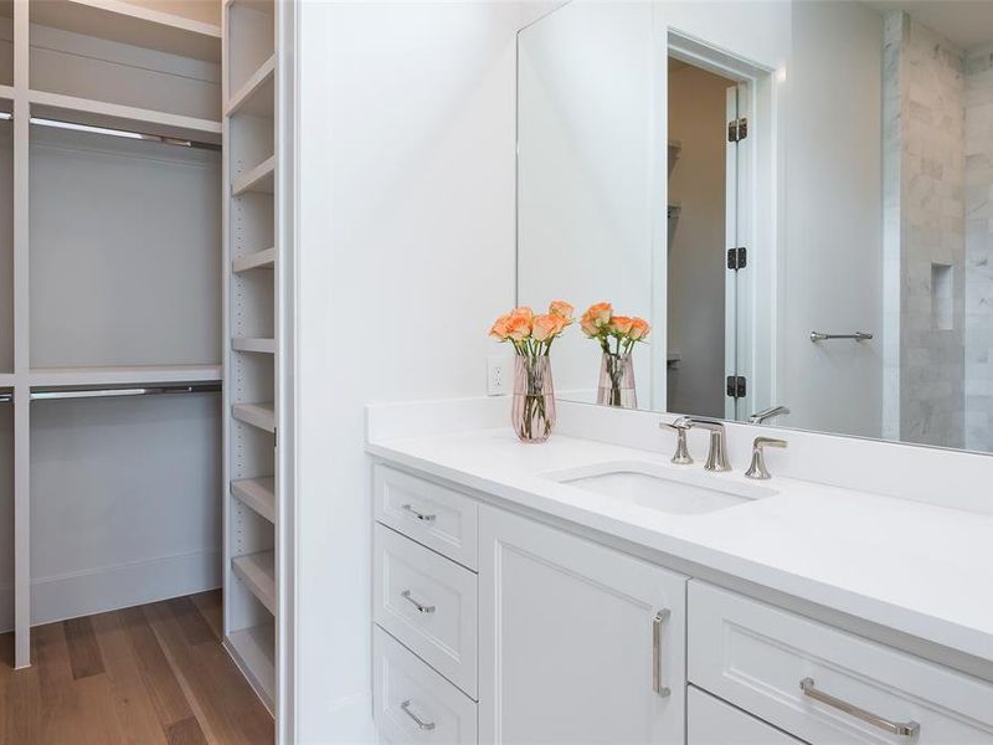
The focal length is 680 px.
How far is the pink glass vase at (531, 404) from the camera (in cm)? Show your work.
Edge pixels: (536, 355), (535, 442)
Real size ~ 22.0 cm
Apparent size = sqrt((536 - 535)**2 + (442 - 355)**2) = 87 px
Distance from the camera = focal length * real size / apparent size = 680 * 22.0 / 87 = 172.0 cm
